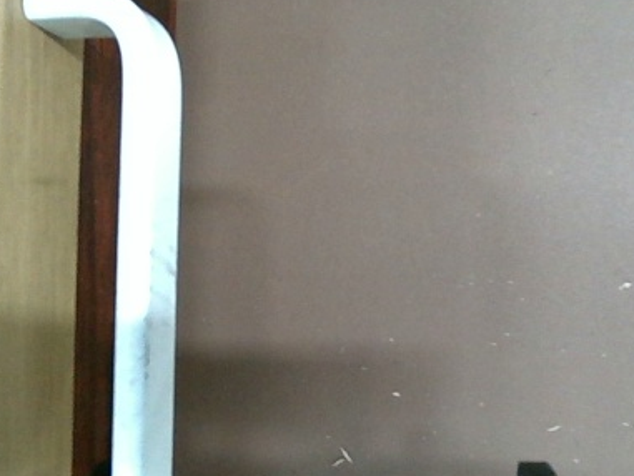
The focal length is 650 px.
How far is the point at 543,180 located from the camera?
0.832 ft

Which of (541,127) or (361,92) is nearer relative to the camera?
(541,127)

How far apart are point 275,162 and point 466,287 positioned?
10.1 centimetres

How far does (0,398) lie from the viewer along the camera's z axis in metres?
0.140

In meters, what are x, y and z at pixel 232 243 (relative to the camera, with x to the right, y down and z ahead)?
(-0.038, 0.003, 0.298)

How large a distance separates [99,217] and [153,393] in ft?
0.177

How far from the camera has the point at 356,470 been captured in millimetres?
274

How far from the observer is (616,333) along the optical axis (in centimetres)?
24.2

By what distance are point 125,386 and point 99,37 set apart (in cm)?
9.0

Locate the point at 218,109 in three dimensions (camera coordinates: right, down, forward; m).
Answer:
(-0.045, -0.059, 0.304)

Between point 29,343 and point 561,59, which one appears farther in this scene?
point 561,59

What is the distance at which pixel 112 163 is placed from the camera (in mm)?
174

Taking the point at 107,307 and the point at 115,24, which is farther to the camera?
the point at 107,307

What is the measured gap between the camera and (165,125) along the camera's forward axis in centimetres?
14.0

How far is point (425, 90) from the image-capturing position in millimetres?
271

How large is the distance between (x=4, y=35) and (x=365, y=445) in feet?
0.672

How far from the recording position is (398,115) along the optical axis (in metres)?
0.275

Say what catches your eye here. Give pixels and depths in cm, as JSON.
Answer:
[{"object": "white U-shaped bar handle", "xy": [148, 263], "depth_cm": 13.5}]
